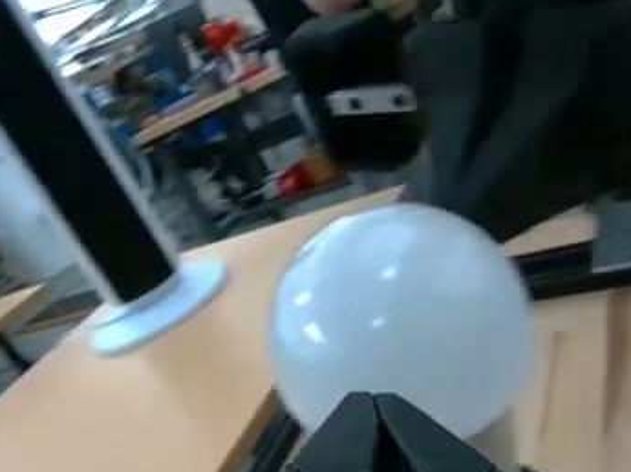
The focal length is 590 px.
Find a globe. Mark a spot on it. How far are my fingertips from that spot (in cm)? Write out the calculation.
Where the fingertips would meet: pixel (374, 418), depth ≈ 11.0 cm
Globe: pixel (401, 337), depth ≈ 11.7 cm
Ahead = object depth - fingertip depth = 11.7 - 11.0 = 0.7 cm
Right of the fingertips ≈ 0.6 cm
Down from the fingertips ≈ -1.4 cm
Distance = sqrt(ahead^2 + right^2 + down^2) = sqrt(0.7^2 + 0.6^2 + (-1.4)^2) = 1.7 cm
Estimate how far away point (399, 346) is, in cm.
11.7
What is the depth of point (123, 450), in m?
0.740
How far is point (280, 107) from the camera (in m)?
2.832
